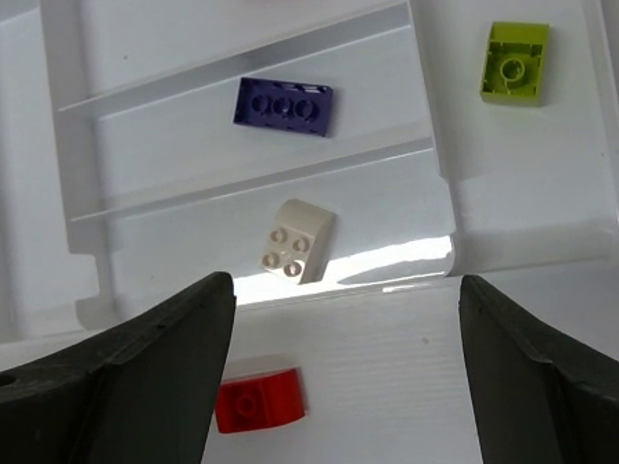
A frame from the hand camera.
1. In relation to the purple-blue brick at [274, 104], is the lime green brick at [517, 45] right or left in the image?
right
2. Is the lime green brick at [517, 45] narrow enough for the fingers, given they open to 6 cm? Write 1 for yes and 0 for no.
1
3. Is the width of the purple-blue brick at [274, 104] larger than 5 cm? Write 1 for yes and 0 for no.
0
